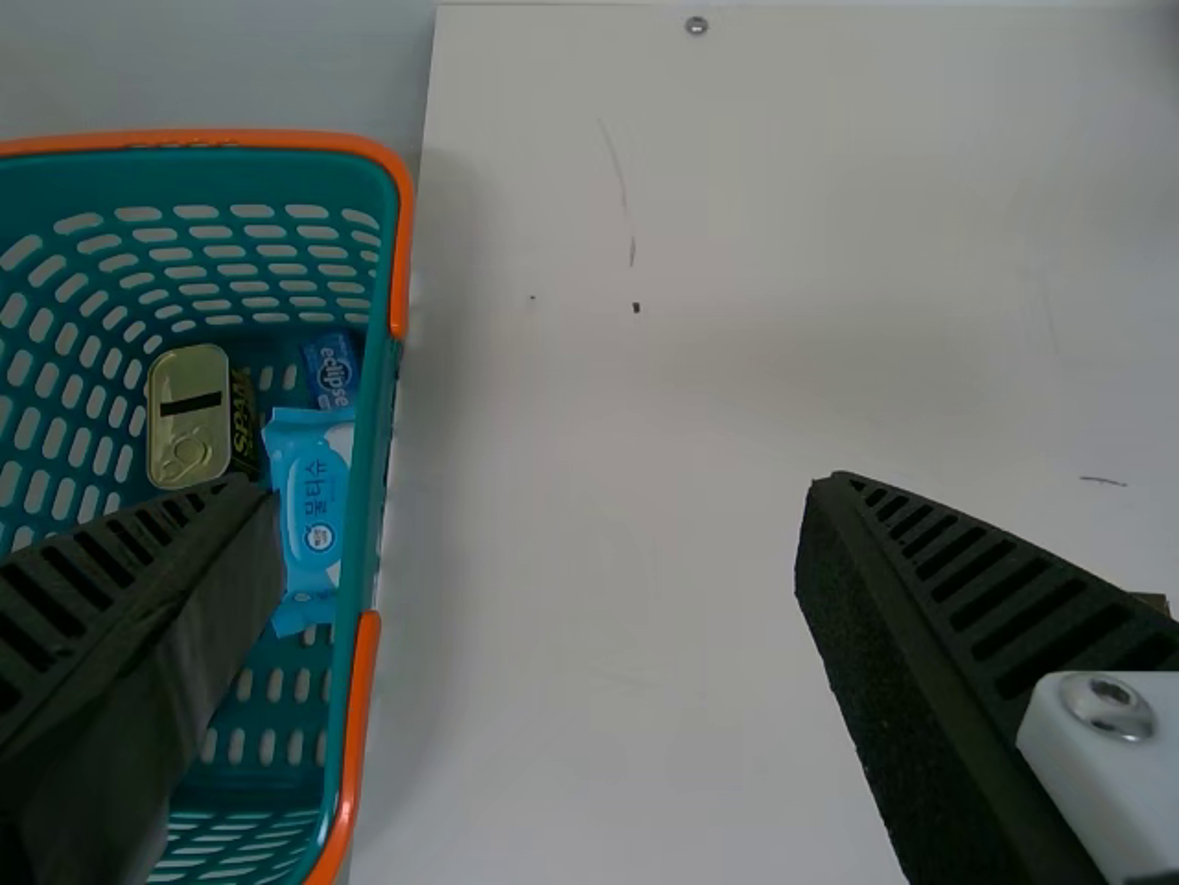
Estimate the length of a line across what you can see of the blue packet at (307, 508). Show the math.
True span ≈ 14.1 cm
Edges: (307, 410), (307, 625)
Apparent span = 625 - 410 = 215 px
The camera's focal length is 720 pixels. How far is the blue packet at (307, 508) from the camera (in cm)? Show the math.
Depth = focal length · true span / apparent span = 720 · 14.1 / 215 = 47.2 cm
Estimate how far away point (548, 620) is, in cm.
34.4
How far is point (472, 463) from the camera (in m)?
0.369
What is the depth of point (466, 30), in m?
0.461
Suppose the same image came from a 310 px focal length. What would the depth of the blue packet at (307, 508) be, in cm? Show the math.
Depth = focal length · true span / apparent span = 310 · 14.1 / 215 = 20.3 cm
